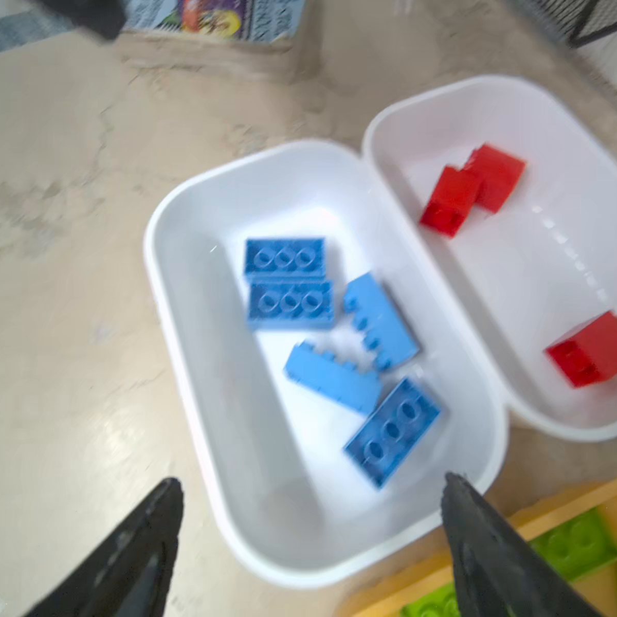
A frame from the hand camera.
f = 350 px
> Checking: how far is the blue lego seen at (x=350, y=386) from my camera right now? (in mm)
Approx. 226 mm
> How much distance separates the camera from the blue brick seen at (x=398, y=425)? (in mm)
Approx. 225 mm
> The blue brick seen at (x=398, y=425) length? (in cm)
Approx. 6.2 cm
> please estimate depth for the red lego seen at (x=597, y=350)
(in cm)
Approx. 22.9 cm
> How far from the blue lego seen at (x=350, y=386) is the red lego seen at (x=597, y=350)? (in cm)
Approx. 16.5 cm
